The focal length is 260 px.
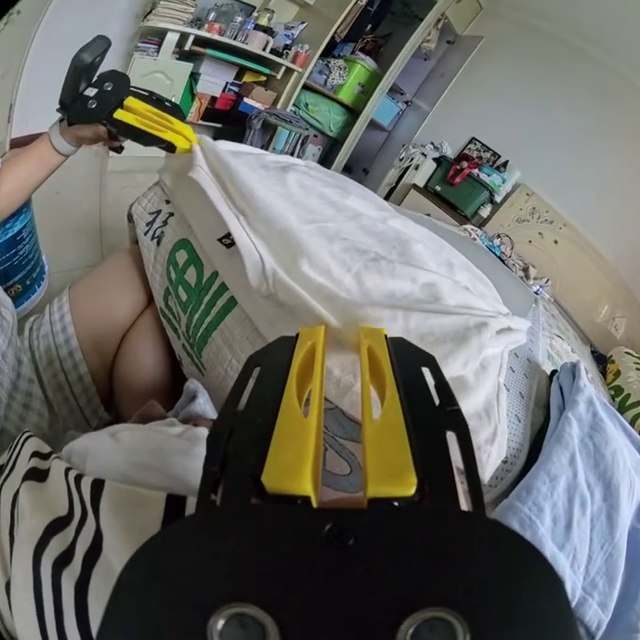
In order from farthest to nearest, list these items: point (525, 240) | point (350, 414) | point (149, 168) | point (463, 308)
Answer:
1. point (525, 240)
2. point (149, 168)
3. point (463, 308)
4. point (350, 414)

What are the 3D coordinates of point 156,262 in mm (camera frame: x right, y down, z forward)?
(-289, -102, 410)

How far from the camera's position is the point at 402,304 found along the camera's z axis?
0.879 ft

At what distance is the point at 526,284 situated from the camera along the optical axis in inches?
63.73

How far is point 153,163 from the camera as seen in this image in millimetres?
1629

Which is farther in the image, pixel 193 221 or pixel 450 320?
pixel 193 221

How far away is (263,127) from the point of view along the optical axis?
1779 millimetres

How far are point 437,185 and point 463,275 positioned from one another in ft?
8.110

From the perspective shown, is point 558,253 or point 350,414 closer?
point 350,414

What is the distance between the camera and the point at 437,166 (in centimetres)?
223.7

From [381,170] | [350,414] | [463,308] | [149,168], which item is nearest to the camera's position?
[350,414]

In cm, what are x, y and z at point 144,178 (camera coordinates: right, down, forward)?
(-122.0, -96.9, 143.7)

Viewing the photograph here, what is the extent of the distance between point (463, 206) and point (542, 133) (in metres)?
1.310

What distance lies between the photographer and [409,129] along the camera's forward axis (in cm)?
258.1

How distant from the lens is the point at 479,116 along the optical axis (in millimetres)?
2027

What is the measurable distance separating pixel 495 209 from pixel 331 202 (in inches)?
105.48

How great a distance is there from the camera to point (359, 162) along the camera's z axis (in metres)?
3.160

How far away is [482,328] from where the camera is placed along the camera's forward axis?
0.251 m

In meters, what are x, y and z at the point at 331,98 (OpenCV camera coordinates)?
(0.064, -2.278, 2.155)

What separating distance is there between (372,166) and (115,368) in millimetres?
3567

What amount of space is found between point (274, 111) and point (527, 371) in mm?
2169

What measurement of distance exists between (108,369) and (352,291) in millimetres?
491

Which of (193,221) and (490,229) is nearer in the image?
(193,221)
